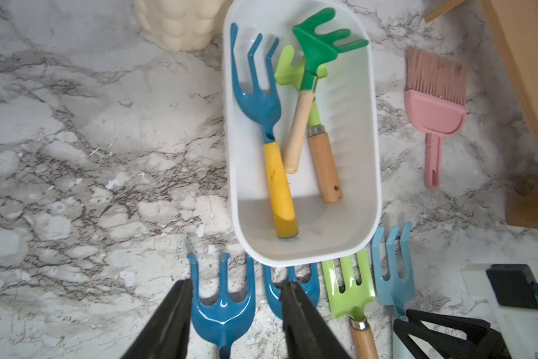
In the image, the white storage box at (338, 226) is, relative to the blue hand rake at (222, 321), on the right.
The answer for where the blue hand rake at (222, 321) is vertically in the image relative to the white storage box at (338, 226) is down.
